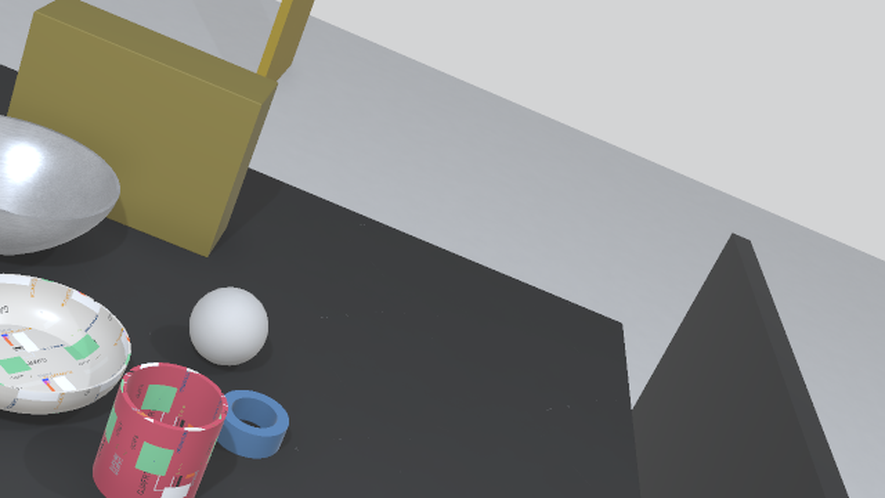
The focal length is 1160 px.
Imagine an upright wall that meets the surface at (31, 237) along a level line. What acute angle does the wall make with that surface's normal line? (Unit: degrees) 59
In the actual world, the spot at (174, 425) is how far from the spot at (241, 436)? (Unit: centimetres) 5.0
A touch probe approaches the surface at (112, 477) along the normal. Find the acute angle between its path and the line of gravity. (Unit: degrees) 90
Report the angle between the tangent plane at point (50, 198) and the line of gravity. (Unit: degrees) 46
